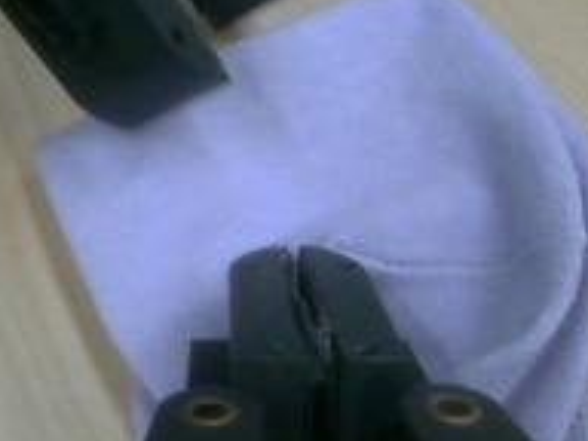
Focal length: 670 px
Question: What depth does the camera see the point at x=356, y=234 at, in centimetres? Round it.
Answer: The point at x=356, y=234 sits about 10 cm away.

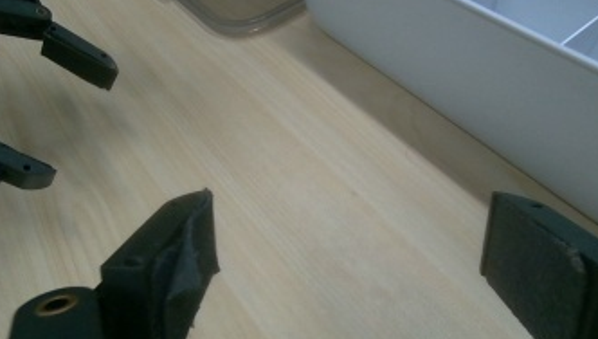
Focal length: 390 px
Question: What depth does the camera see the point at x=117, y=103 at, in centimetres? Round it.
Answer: The point at x=117, y=103 sits about 27 cm away.

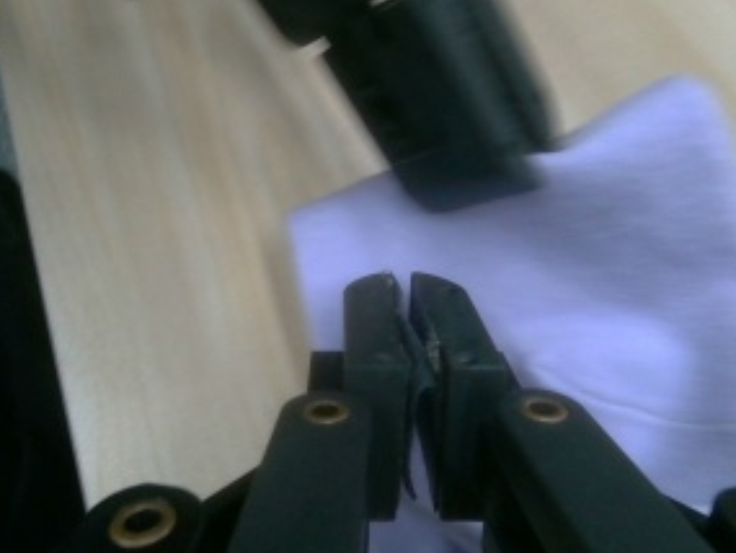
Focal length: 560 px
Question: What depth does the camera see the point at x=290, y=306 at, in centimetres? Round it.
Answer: The point at x=290, y=306 sits about 13 cm away.

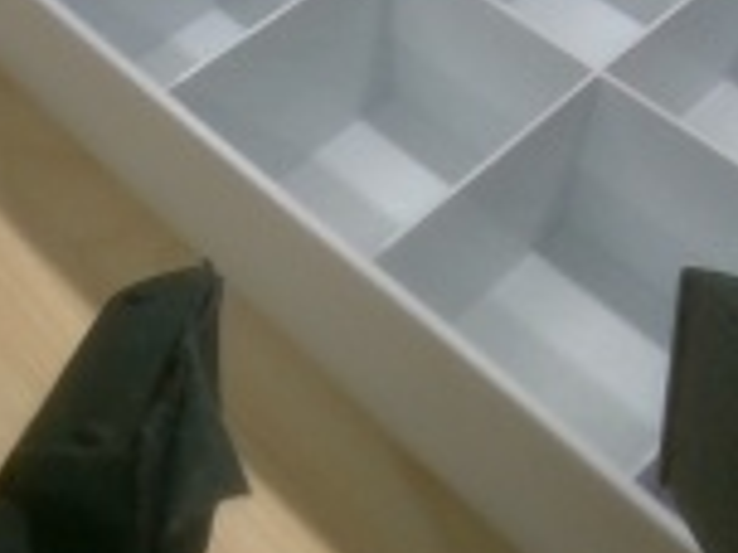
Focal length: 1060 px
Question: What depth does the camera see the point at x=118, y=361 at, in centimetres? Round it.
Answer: The point at x=118, y=361 sits about 8 cm away.

